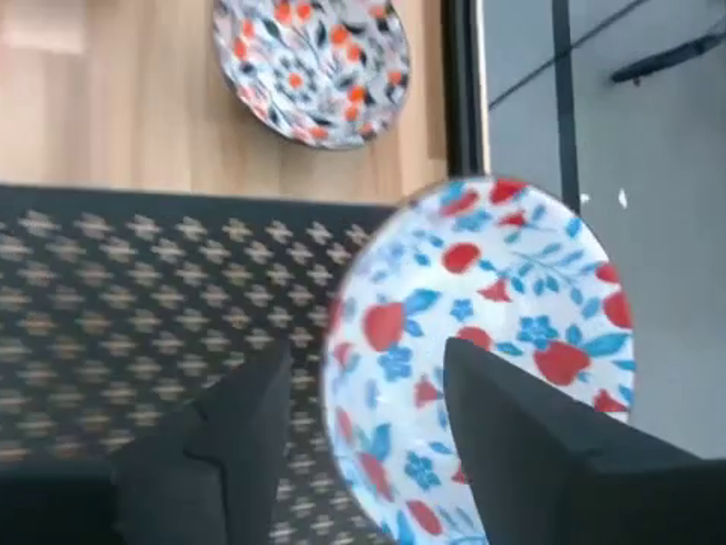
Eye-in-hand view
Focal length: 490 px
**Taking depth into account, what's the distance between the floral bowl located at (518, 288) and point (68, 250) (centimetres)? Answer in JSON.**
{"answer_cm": 16.1}

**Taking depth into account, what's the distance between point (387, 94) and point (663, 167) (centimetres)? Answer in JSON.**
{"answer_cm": 183.3}

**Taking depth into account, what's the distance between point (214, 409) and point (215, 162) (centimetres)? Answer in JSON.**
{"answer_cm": 27.0}

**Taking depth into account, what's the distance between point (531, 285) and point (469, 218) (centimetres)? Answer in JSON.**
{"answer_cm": 4.2}

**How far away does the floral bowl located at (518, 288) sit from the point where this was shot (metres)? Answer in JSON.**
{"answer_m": 0.193}

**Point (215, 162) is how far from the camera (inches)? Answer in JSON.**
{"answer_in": 12.3}

